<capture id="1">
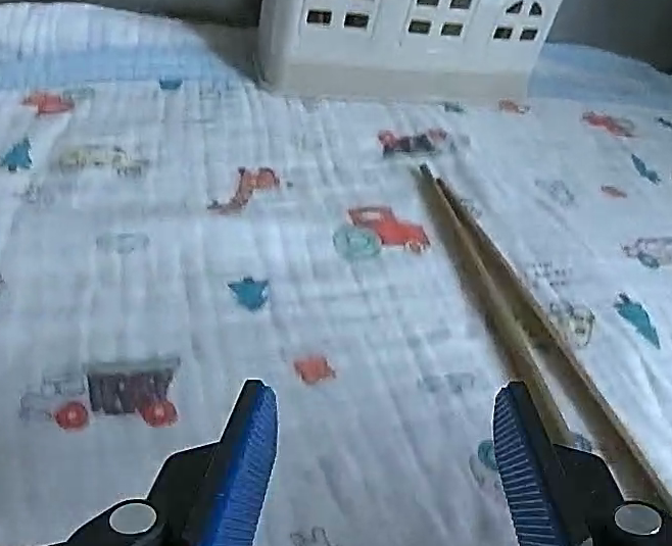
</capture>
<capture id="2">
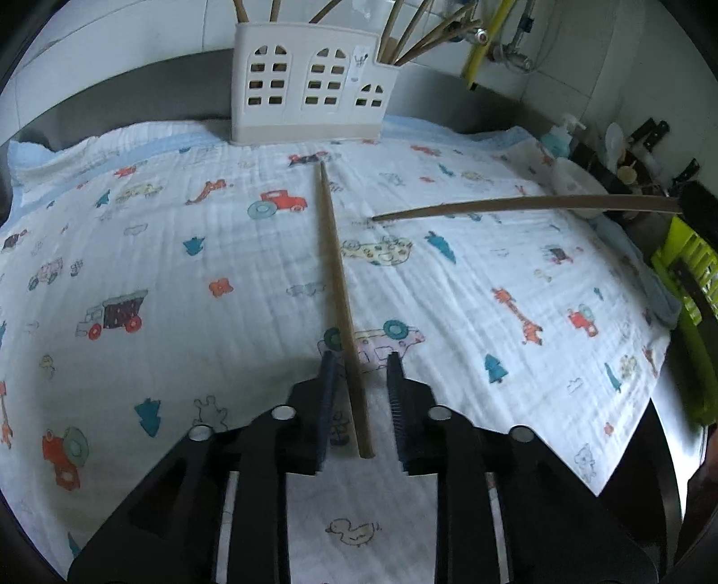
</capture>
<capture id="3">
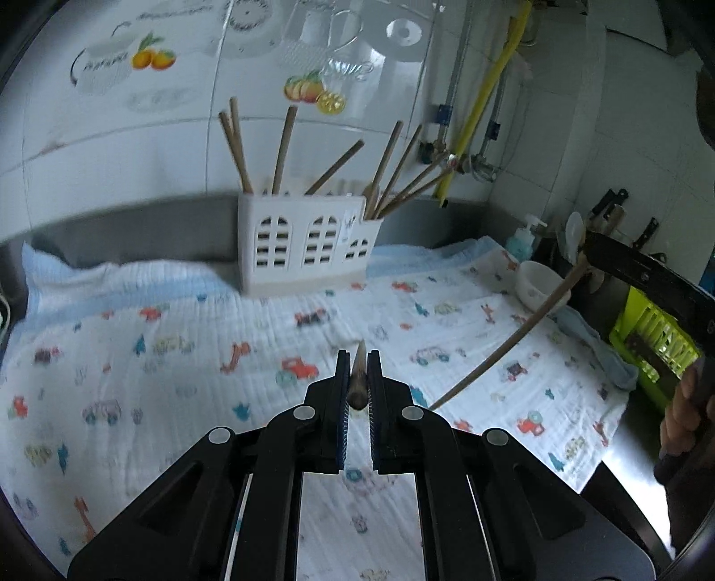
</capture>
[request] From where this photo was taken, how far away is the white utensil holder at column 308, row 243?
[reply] Somewhere near 0.330 m.
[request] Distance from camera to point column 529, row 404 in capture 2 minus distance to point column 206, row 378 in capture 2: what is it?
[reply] by 0.022 m
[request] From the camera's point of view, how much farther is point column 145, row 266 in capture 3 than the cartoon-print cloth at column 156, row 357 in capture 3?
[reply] That's about 0.063 m.
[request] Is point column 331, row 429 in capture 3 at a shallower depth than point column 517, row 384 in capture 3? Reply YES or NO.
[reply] YES
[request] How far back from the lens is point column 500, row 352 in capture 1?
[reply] 0.244 m from the camera.
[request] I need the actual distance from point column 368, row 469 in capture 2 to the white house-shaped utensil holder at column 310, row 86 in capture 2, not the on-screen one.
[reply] Best guess: 0.320 m.
